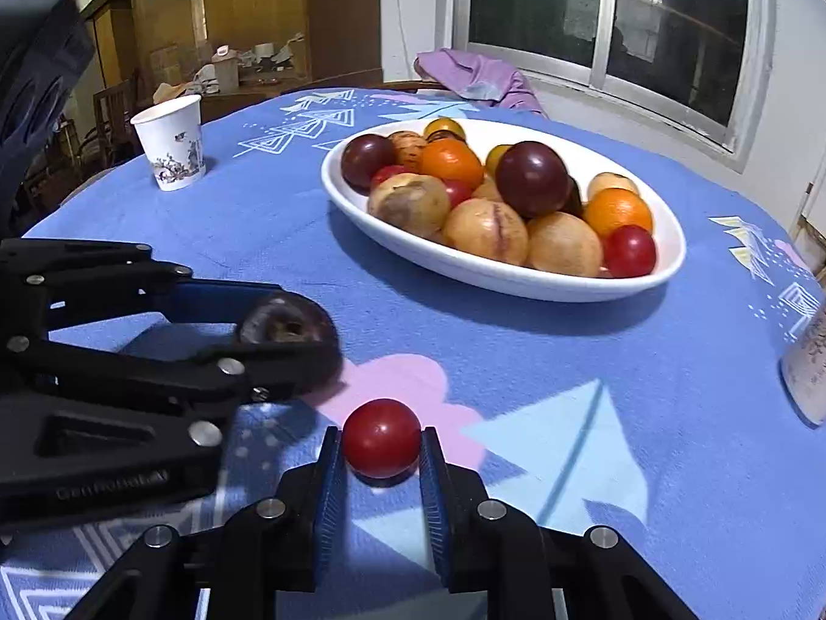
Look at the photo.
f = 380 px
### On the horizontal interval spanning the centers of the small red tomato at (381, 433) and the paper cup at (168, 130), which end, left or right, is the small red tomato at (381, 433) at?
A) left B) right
B

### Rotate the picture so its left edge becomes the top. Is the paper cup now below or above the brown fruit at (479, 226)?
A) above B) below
A

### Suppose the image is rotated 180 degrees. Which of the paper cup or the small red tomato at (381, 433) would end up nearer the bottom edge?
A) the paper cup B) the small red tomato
A

